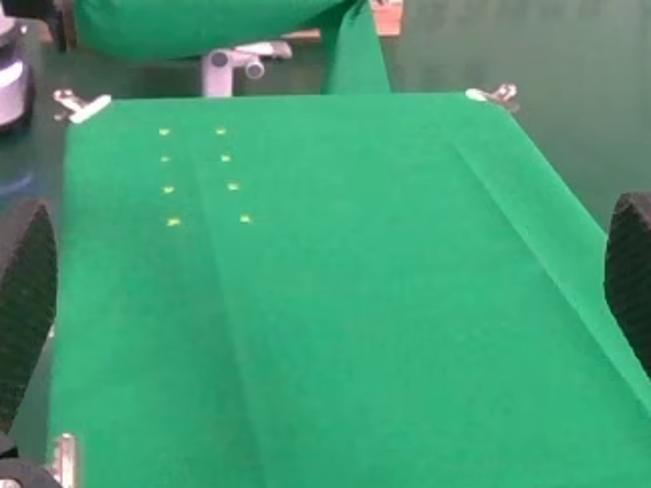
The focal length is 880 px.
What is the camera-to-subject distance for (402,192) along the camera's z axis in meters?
0.972

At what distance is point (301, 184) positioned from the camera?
3.179 feet

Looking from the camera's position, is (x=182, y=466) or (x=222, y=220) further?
(x=222, y=220)

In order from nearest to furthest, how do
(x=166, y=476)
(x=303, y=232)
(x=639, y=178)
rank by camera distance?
1. (x=166, y=476)
2. (x=303, y=232)
3. (x=639, y=178)

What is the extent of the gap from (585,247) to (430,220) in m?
0.158

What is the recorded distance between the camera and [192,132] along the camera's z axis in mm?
1043

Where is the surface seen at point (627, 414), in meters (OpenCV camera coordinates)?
(0.243, 0.136, 0.736)

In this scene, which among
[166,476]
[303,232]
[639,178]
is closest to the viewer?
[166,476]

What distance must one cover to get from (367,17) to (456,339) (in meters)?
0.823

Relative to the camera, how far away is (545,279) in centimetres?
86.7

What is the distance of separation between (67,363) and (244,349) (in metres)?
0.149

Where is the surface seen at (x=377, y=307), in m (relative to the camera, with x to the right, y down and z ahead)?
(0.047, 0.057, 0.822)

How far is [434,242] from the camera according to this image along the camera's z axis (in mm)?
901

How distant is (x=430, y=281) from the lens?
0.854 m

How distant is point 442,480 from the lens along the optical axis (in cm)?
67.3

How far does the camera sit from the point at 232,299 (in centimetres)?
81.2

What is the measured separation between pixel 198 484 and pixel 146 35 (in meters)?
0.936

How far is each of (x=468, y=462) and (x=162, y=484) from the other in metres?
0.230

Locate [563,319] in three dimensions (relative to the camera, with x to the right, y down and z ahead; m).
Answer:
(0.216, 0.068, 0.823)

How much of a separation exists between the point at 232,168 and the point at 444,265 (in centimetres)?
26.7

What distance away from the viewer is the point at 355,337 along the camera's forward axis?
0.787 m

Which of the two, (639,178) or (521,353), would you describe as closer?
(521,353)

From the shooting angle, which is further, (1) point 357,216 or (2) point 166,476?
(1) point 357,216
